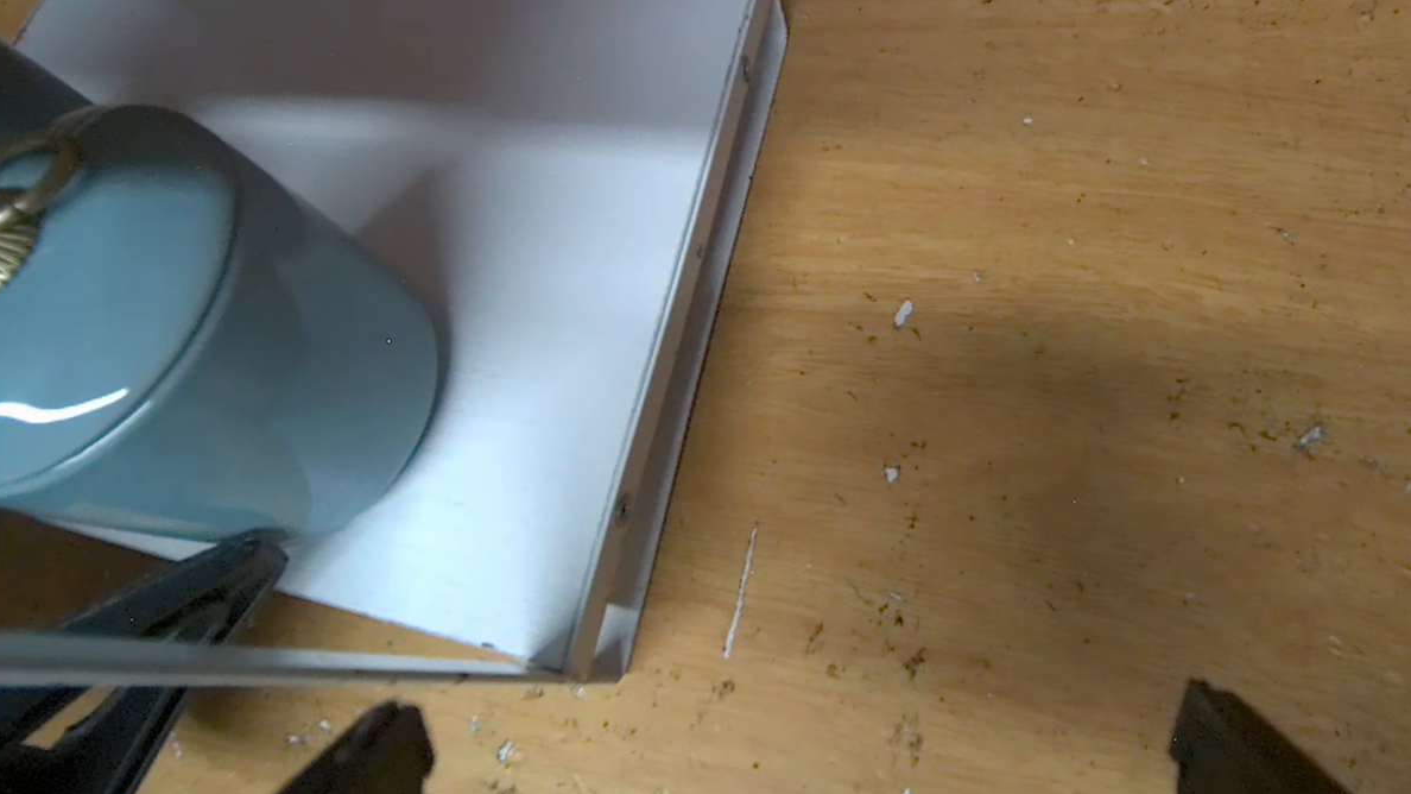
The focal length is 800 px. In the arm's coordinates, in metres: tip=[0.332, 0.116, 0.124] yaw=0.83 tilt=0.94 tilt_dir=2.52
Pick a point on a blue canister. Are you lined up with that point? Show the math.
Blue canister: at (138, 355)
Going straight down, the gripper lands at: (862, 732)
Gap right in the image: about -0.117 m
Gap up in the image: about 0.053 m
Image right, in the arm's axes = (cos(yaw), sin(yaw)) = (cos(0.83), sin(0.83)) = (0.675, 0.738)
Image up, in the arm's axes = (-sin(yaw), cos(yaw)) = (-0.738, 0.675)
Move = gap right * image right + gap up * image up = -0.117 * (0.675, 0.738) + 0.053 * (-0.738, 0.675) = (-0.118, -0.051) m
Target = tip + move = (0.332, 0.116) + (-0.118, -0.051) = (0.214, 0.065) m
Distance to move = sqrt((-0.118)^2 + (-0.051)^2) = 0.129 m
Lined up (within 0.02 m)? 0.129 >= 0.02, so no
